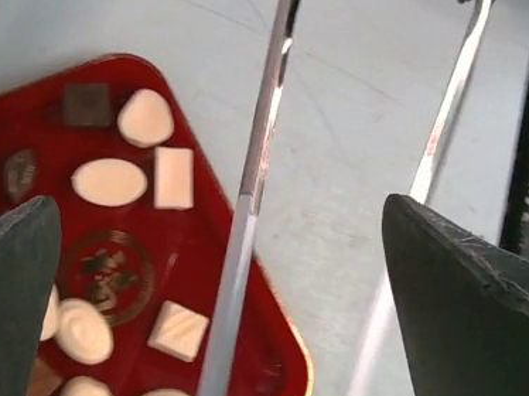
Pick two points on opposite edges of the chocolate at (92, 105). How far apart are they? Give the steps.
True size ≈ 2.8 cm
Edges: (62, 105), (111, 105)
Apparent size = 111 - 62 = 49 px
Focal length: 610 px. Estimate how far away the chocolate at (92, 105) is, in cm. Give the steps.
Depth = focal length × true size / apparent size = 610 × 2.8 / 49 = 34.9 cm
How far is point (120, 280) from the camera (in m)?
0.35
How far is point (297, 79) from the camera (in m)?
0.43
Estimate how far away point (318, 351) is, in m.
0.38
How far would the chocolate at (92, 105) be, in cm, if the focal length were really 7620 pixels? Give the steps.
Depth = focal length × true size / apparent size = 7620 × 2.8 / 49 = 435.4 cm
